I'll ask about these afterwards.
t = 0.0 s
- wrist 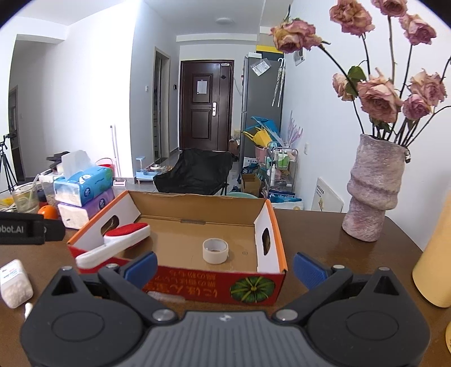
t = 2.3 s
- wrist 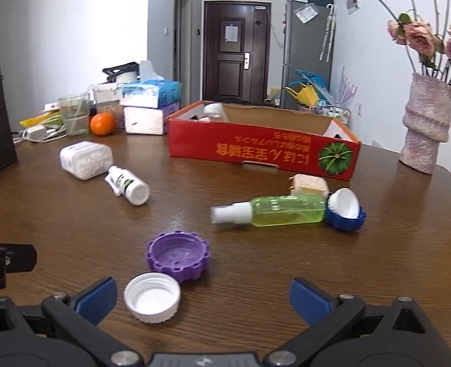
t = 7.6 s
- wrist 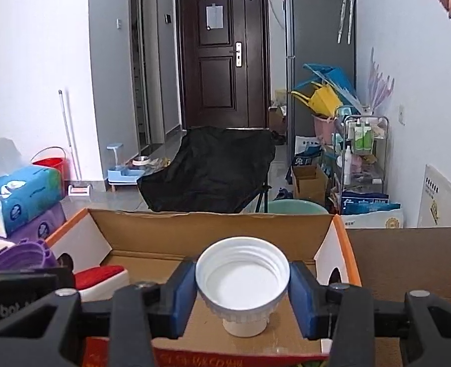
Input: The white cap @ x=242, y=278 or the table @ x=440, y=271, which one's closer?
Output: the white cap
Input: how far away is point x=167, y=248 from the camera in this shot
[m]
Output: 0.47 meters
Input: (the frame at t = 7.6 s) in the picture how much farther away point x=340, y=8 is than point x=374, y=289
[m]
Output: 2.16 meters
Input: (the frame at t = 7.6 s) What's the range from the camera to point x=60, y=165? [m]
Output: 2.72 meters
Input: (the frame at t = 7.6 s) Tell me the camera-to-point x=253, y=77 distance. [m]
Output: 4.48 meters
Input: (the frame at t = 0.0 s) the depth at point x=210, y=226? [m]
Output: 0.47 meters
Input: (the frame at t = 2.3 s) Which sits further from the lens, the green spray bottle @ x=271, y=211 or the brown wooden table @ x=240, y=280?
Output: the green spray bottle
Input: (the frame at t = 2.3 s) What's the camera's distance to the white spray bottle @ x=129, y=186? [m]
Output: 0.31 meters
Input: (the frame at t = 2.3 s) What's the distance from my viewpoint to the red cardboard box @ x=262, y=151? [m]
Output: 0.44 meters
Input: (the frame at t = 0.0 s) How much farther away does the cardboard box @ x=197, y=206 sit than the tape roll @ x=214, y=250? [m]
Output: 0.08 meters
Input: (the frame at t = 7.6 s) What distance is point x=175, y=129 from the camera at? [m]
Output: 4.66 meters
